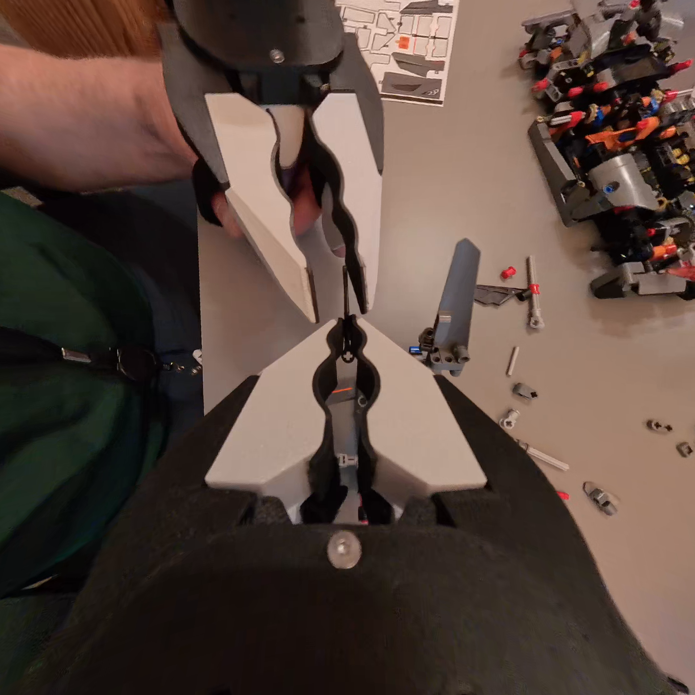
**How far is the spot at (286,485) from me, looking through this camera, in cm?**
In camera coordinates, the spot at (286,485) has a depth of 6.5 centimeters.

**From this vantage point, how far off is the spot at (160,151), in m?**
The camera sees the spot at (160,151) at a depth of 0.215 meters.

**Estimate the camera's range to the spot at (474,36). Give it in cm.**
The spot at (474,36) lies at roughly 29.0 centimeters from the camera.

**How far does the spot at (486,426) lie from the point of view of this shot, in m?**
The distance between the lens and the spot at (486,426) is 0.078 meters.

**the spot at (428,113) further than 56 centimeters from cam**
Nope

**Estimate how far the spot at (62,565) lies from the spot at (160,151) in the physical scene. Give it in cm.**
The spot at (160,151) and the spot at (62,565) sit about 36.0 centimeters from each other.

